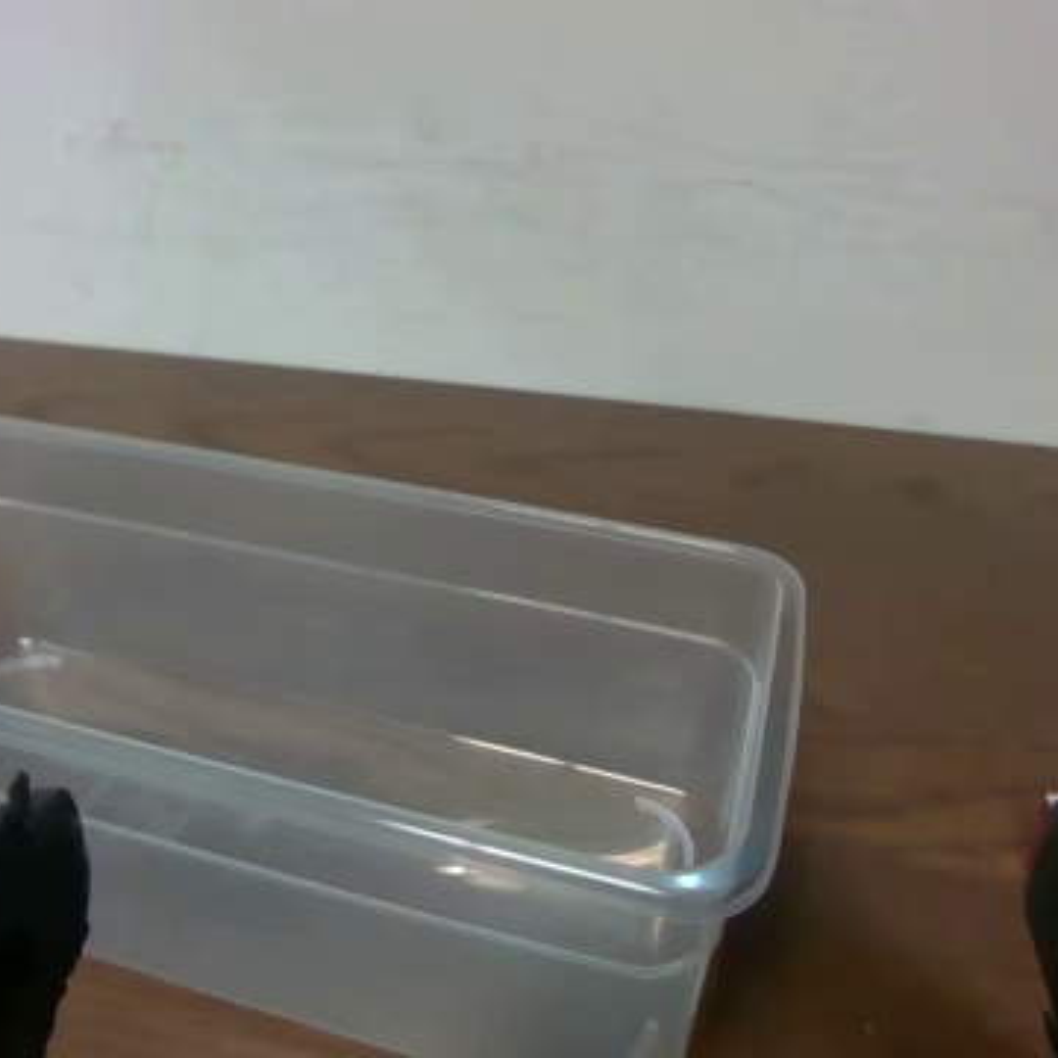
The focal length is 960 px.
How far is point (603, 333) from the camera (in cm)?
59.6
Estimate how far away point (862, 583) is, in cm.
45.0
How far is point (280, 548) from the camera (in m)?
0.33
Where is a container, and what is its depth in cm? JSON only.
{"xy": [404, 709], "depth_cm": 34.9}
